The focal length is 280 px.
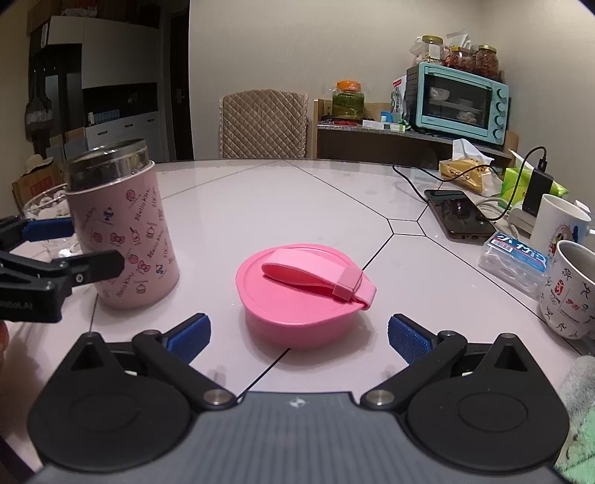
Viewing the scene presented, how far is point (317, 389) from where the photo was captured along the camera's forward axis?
15.4cm

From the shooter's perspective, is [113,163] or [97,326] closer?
[113,163]

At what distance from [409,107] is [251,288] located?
1.157 meters

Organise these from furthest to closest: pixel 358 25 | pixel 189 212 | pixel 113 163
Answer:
pixel 358 25
pixel 189 212
pixel 113 163

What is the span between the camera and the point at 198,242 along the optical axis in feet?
1.005

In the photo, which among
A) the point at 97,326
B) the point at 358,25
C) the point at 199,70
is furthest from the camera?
the point at 199,70

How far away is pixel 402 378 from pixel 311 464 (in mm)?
38

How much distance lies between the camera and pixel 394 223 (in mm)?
354

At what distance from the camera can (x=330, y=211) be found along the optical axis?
38.4cm

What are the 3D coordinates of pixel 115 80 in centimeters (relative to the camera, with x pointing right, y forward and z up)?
(-172.3, 180.4, 160.7)

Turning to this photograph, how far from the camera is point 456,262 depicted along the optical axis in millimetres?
270

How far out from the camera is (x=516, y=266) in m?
0.223

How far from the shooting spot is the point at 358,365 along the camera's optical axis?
168 mm

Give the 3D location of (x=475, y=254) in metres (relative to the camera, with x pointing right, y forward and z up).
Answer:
(0.211, 0.284, -0.003)

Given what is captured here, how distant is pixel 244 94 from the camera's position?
115.6 cm

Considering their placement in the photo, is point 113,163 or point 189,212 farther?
point 189,212

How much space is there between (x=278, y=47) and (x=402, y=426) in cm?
151.4

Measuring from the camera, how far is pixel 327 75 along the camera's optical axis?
1162 mm

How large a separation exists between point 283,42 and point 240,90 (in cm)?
34.4

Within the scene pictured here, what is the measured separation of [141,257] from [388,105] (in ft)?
4.373

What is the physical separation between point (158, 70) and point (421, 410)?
350.3 cm

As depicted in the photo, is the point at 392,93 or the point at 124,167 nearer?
the point at 124,167

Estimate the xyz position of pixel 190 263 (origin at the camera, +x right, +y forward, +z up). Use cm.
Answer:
(-11.1, 27.0, -1.2)
